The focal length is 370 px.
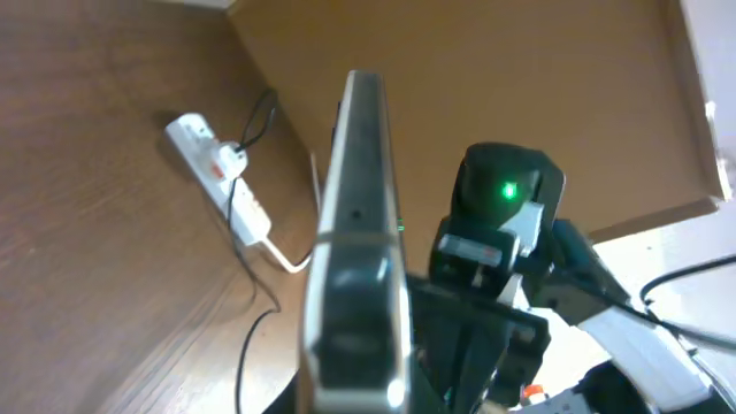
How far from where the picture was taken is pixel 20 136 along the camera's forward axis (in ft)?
1.11

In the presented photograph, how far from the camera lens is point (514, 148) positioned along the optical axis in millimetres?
282

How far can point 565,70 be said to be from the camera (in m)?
0.75

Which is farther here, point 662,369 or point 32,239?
point 662,369

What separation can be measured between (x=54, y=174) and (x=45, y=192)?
0.075 feet

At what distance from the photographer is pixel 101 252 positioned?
0.36 metres

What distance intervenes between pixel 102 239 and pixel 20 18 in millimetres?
247

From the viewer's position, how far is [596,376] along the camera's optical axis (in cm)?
44.8

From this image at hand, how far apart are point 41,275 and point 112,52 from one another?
0.31m

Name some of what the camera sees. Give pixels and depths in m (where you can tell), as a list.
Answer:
- thick white cord (280,257)
- socket (219,178): 0.511 m

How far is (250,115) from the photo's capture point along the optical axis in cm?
73.7

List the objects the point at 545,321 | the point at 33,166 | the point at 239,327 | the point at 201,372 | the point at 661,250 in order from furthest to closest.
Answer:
the point at 661,250
the point at 239,327
the point at 201,372
the point at 33,166
the point at 545,321

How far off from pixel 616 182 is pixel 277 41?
0.82 metres

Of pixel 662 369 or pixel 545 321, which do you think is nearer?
pixel 545 321

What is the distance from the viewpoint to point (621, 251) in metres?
2.59

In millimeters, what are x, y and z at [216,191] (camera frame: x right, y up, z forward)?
(-217, 23, 533)

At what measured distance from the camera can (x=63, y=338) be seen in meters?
0.30

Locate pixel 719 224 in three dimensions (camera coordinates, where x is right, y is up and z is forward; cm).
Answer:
(225.2, -10.9, 237.3)
